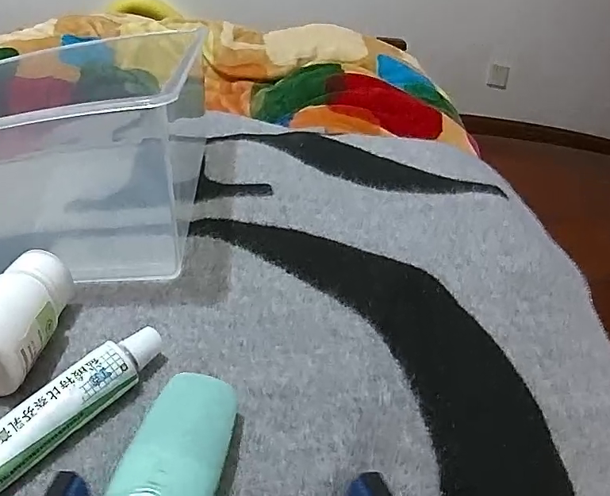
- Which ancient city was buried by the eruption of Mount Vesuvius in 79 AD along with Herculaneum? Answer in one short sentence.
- The city was Pompeii.
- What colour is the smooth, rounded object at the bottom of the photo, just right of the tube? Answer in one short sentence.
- It is mint green.
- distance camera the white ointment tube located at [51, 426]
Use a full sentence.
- In this image, the depth of the white ointment tube located at [51, 426] is roughly 11.2 centimeters.
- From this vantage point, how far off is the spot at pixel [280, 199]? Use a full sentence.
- The estimated depth of the spot at pixel [280, 199] from the camera is 23.6 centimeters.
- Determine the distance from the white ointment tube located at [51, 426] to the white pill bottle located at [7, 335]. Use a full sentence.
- A straight line from the white ointment tube located at [51, 426] to the white pill bottle located at [7, 335] would be 3.2 centimeters long.
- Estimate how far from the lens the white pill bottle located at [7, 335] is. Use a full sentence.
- The white pill bottle located at [7, 335] appears at a camera distance of 12.3 centimeters.
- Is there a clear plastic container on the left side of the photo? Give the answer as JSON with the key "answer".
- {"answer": "yes"}
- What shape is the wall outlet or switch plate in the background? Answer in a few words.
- Roughly square
